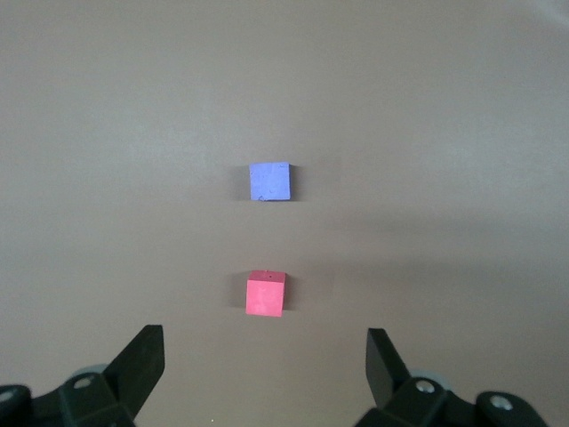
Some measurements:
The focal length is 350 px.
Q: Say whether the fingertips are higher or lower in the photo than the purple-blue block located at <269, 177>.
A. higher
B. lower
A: B. lower
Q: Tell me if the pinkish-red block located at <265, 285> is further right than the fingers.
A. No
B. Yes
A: A. No
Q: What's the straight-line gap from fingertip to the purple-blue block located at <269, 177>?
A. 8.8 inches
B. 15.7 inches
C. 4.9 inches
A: B. 15.7 inches
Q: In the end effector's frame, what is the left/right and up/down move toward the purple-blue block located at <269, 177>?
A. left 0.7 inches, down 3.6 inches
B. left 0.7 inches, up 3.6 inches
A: B. left 0.7 inches, up 3.6 inches
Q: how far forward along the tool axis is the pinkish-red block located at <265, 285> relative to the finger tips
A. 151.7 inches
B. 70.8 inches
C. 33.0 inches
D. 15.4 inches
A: D. 15.4 inches
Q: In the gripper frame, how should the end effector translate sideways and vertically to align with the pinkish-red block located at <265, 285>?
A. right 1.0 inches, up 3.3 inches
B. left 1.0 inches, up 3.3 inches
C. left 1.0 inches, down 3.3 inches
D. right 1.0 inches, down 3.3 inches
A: C. left 1.0 inches, down 3.3 inches
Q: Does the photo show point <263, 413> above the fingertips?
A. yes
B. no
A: B. no
